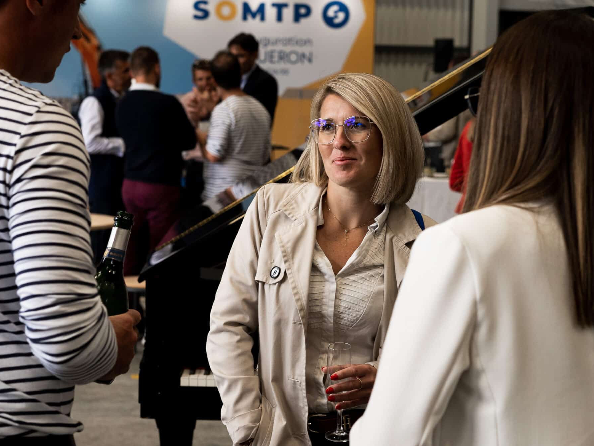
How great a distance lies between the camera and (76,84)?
284 inches

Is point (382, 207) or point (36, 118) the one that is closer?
point (36, 118)

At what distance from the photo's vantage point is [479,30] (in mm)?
9653

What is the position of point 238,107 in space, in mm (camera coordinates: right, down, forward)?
(-409, -809, 4645)

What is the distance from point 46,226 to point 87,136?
4780mm

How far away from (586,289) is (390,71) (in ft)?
31.4

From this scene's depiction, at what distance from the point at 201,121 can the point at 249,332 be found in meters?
4.91

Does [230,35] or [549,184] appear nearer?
[549,184]

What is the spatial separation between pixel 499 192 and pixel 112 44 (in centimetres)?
725

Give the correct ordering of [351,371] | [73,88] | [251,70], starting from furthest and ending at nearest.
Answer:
[73,88]
[251,70]
[351,371]

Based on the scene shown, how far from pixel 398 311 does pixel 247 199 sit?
1.31 metres

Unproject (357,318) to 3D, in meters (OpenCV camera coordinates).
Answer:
(0.15, 0.24, 1.66)

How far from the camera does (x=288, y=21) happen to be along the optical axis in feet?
24.8

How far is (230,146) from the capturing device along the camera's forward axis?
4.79m

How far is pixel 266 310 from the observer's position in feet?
5.52

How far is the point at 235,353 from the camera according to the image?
167 centimetres

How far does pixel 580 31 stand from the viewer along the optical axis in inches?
36.1

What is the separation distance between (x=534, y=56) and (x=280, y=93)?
6921 millimetres

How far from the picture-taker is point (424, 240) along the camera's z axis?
875 millimetres

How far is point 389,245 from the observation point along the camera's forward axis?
1729 millimetres

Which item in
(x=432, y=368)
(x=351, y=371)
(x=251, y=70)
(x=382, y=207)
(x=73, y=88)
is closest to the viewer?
(x=432, y=368)

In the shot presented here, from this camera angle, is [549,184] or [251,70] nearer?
[549,184]

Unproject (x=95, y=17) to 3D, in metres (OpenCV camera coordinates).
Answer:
(-2.27, -2.32, 7.43)
